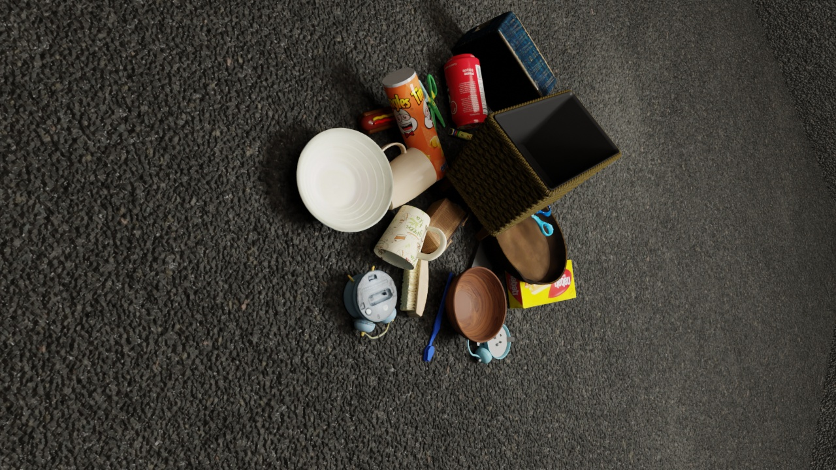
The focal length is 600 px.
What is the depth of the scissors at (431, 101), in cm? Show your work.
Edges: (429, 73), (442, 127)
Real size parallel to the image plane ≈ 11.0 cm
Size in the image = √((442 − 429)² + (127 − 73)²) = 56 px
Distance = focal length × real size ÷ size in the image = 600 × 11.0 ÷ 56 = 117.9 cm
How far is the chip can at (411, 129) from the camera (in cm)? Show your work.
Edges: (399, 69), (439, 179)
Real size parallel to the image plane ≈ 21.7 cm
Size in the image = √((439 − 399)² + (179 − 69)²) = 117 px
Distance = focal length × real size ÷ size in the image = 600 × 21.7 ÷ 117 = 111.3 cm
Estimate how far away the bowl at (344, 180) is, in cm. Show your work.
Edges: (343, 127), (343, 232)
Real size parallel to the image plane ≈ 17.8 cm
Size in the image = 232 − 127 = 105 px
Distance = focal length × real size ÷ size in the image = 600 × 17.8 ÷ 105 = 101.7 cm
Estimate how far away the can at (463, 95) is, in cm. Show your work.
Edges: (459, 54), (471, 126)
Real size parallel to the image plane ≈ 15.2 cm
Size in the image = √((471 − 459)² + (126 − 54)²) = 73 px
Distance = focal length × real size ÷ size in the image = 600 × 15.2 ÷ 73 = 124.9 cm
